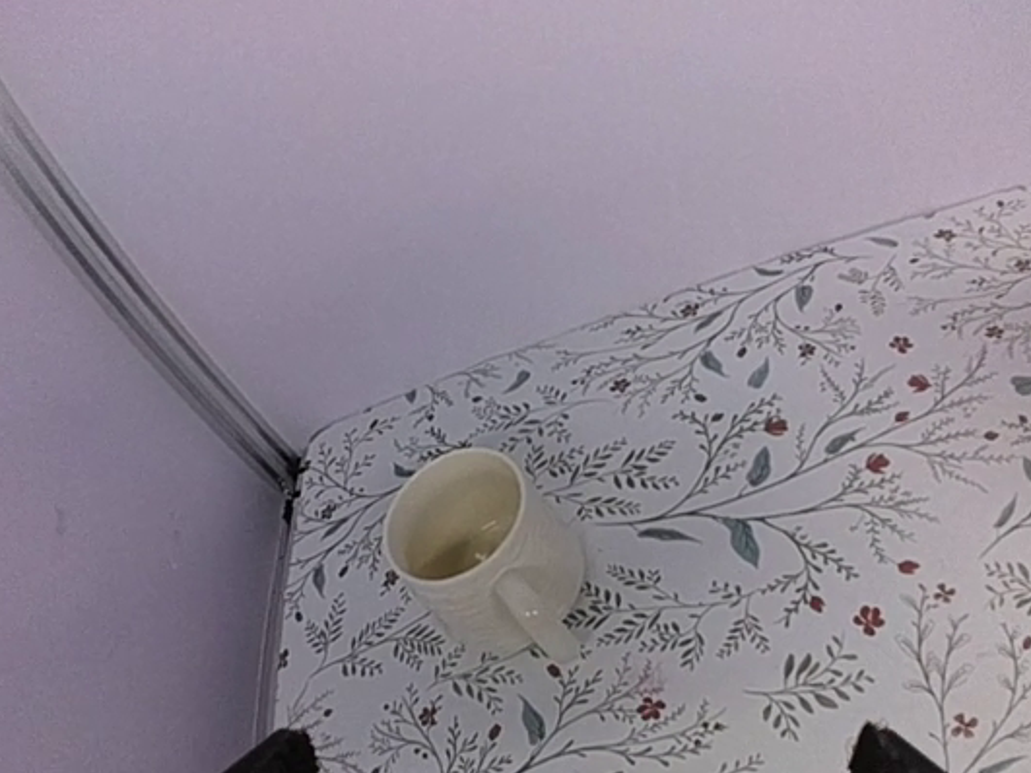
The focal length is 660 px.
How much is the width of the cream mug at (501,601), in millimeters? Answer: 87 millimeters.
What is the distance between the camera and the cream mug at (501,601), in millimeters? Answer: 345 millimeters.
